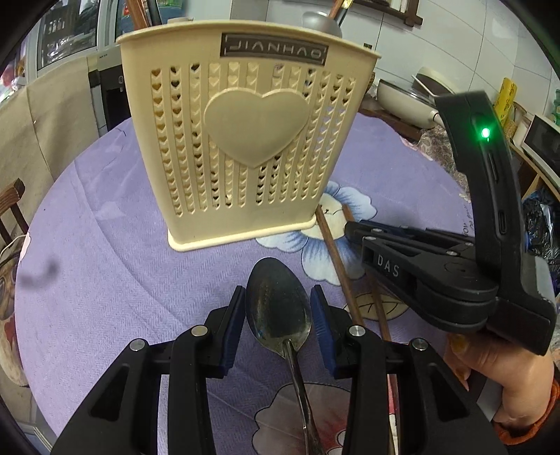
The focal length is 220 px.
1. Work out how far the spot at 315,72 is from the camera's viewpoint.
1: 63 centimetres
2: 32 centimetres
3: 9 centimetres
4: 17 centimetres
3
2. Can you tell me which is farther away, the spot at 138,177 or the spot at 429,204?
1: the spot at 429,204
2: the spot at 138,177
1
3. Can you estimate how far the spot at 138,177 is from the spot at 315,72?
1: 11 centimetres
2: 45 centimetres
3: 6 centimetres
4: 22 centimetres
4
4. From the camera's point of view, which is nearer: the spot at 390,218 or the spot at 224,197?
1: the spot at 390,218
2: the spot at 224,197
2
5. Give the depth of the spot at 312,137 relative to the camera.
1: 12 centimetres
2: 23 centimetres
1
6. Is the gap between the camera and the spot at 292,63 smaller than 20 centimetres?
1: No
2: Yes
2
